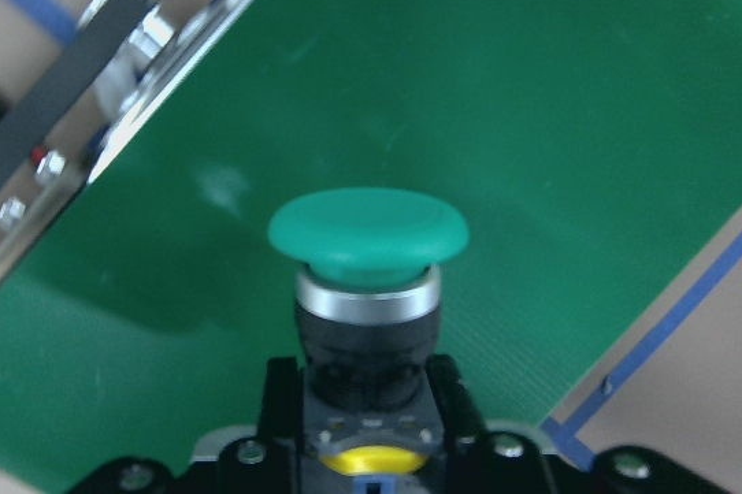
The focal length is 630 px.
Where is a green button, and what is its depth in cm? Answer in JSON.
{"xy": [374, 240], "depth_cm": 12.1}
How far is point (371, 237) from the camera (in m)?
0.122
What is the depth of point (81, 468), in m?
0.169
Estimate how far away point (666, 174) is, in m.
0.184
